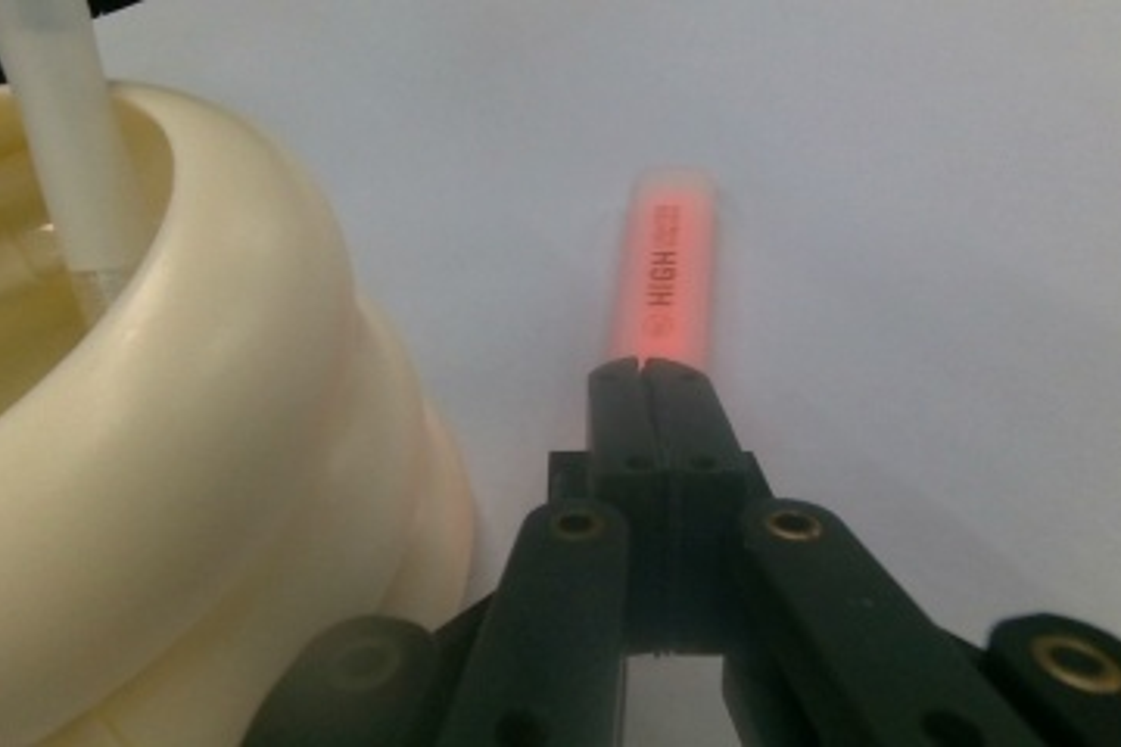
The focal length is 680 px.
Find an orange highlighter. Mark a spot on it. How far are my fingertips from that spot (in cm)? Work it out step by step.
Where the fingertips would meet: at (635, 412), depth ≈ 11.2 cm
Orange highlighter: at (661, 306), depth ≈ 17.1 cm
Forward = object depth - fingertip depth = 17.1 - 11.2 = 5.9 cm
Right of the fingertips ≈ 1.1 cm
Down from the fingertips ≈ -2.3 cm
Straight-line distance = √(forward² + right² + down²) = √(5.9² + 1.1² + (-2.3)²) = 6.4 cm
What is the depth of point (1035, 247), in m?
0.183
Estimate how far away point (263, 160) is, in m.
0.090
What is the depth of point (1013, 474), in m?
0.147
